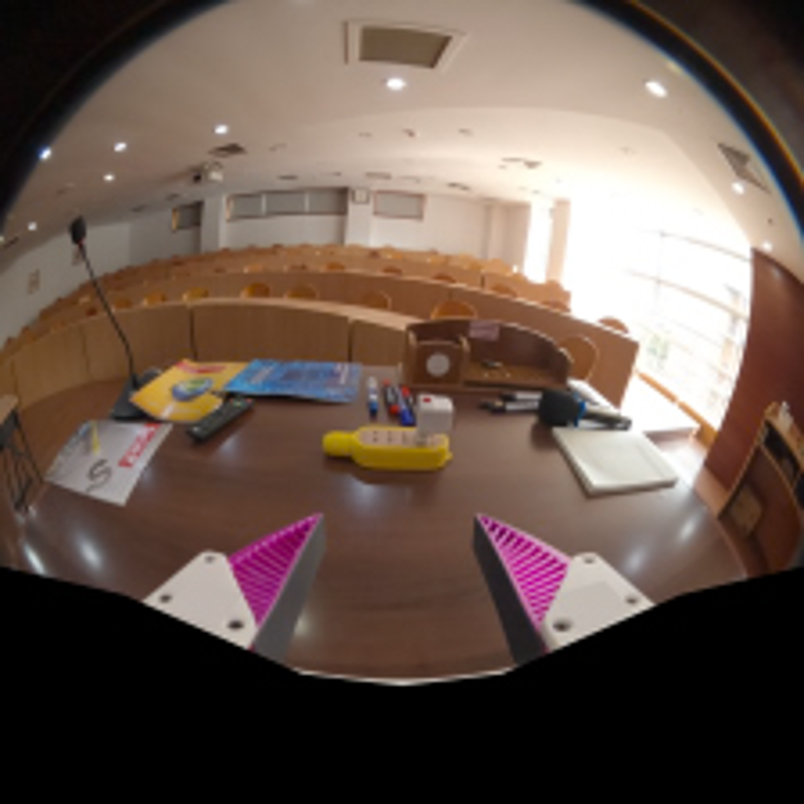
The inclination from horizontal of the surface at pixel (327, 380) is 2 deg.
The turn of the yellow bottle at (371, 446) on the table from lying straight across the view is 3 deg.
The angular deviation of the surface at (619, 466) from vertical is 88 deg.
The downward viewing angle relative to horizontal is 28 deg.
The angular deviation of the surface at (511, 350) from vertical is 2 deg.
